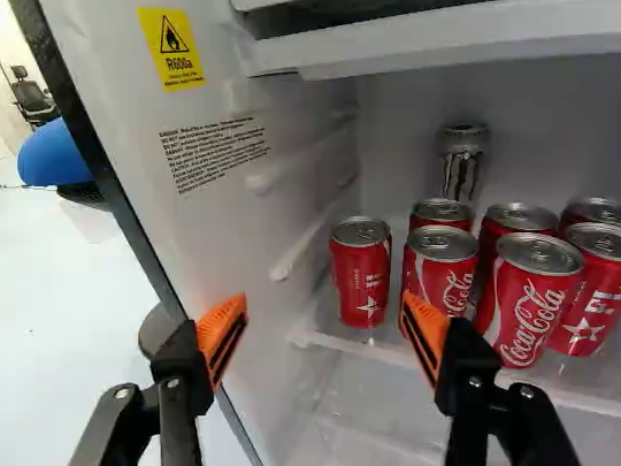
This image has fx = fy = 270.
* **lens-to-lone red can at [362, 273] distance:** 23.4 centimetres
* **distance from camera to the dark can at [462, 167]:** 32.7 centimetres
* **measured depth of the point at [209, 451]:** 50.9 centimetres
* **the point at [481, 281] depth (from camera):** 22.4 centimetres
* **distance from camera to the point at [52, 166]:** 43.4 centimetres
